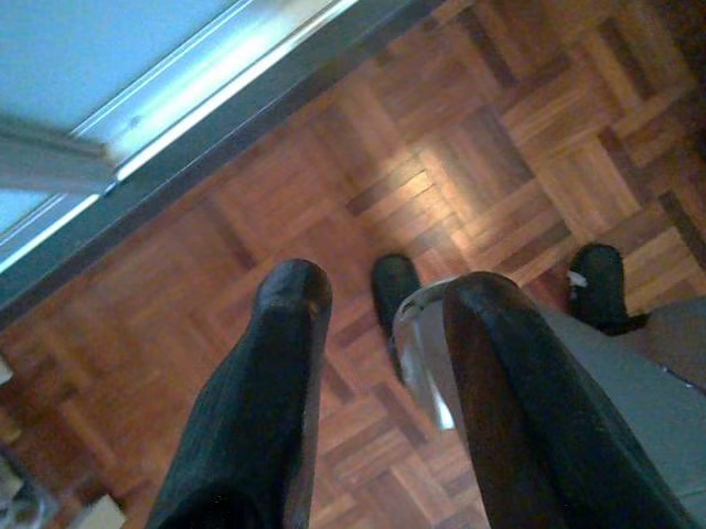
- Depth reading at the point at (639, 108)? Measure in cm.
- 60.9 cm.
- Am I right that the point at (616, 297) is closer to the camera than the point at (121, 41), or not? Answer yes or no.
- No.
- If I'm looking through this camera, how far away is the point at (621, 100)? Measure in cm.
- 60.8 cm.
- So how far away from us is the point at (20, 299) in this picture? Measure in cm.
- 62.3 cm.
- Would you say the point at (567, 192) sits under 90 cm away from the camera? Answer yes or no.
- Yes.
